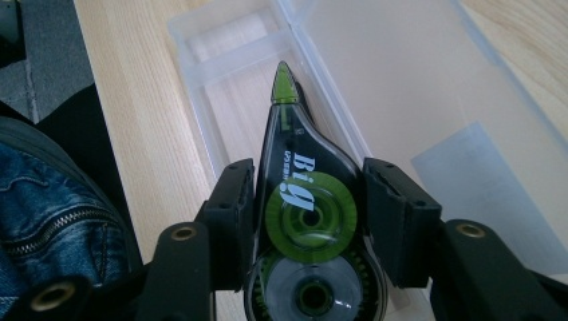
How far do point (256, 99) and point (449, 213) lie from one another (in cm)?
12.9

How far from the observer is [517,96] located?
166 mm

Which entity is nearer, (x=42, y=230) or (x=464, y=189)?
(x=464, y=189)

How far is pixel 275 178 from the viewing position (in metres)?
0.093

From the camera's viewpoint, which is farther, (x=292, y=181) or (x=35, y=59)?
(x=35, y=59)

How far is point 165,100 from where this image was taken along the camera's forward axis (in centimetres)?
19.5

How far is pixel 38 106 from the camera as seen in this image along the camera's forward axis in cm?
98.3

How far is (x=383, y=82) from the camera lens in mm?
179

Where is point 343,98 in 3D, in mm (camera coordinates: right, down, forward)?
(37, -38, 179)

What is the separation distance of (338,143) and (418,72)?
0.067 meters

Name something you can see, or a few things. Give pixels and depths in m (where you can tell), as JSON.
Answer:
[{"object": "clear plastic case", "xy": [417, 87]}, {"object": "black-and-green correction tape roller", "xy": [304, 194], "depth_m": 0.090}]

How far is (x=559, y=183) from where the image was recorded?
15.1 cm

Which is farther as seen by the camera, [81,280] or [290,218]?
[290,218]

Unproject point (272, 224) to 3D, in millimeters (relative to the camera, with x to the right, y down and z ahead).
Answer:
(-3, 19, 89)

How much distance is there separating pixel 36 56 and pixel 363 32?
4.305 feet

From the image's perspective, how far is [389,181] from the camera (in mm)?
81

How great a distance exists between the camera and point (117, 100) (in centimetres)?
20.0

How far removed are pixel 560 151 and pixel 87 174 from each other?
34.0 centimetres
